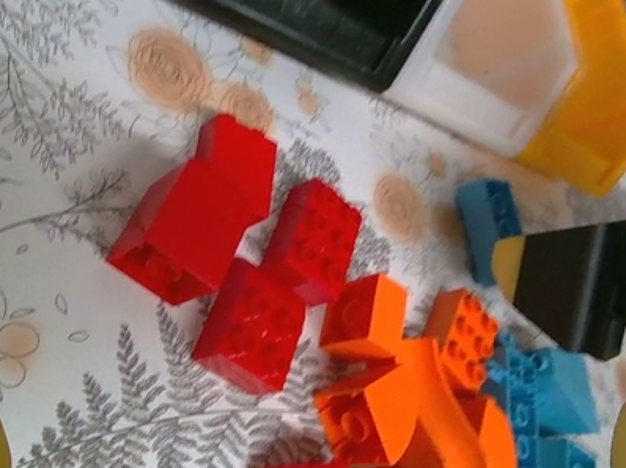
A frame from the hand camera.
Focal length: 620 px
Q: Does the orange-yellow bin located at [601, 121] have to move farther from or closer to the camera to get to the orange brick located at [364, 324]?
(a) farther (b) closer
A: (b)
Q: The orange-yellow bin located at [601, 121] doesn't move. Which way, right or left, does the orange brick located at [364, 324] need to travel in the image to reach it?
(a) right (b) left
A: (a)
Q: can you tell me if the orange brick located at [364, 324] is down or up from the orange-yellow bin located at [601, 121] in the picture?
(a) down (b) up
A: (a)
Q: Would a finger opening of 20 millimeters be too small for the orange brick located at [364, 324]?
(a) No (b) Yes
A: (b)
